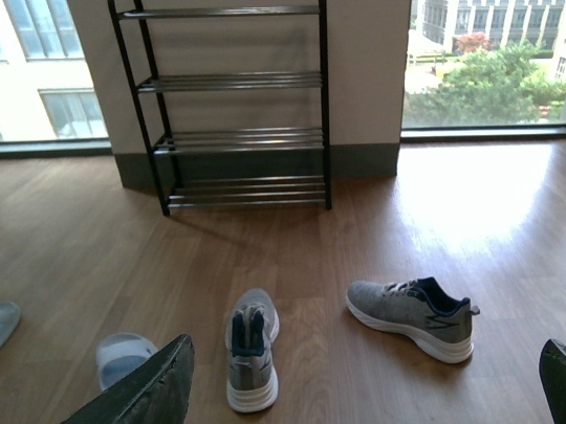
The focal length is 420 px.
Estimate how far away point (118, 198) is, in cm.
137.3
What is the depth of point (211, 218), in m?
1.24
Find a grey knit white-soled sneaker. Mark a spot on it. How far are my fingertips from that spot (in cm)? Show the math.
Where the fingertips would meet: pixel (366, 349), depth ~ 10.0 cm
Grey knit white-soled sneaker: pixel (415, 309), depth ~ 75.8 cm
Ahead = object depth - fingertip depth = 75.8 - 10.0 = 65.8 cm
Right of the fingertips ~ 14.1 cm
Down from the fingertips ~ 7.4 cm
Total distance = sqrt(ahead**2 + right**2 + down**2) = sqrt(65.8**2 + 14.1**2 + 7.4**2) = 67.7 cm
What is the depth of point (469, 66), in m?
1.71
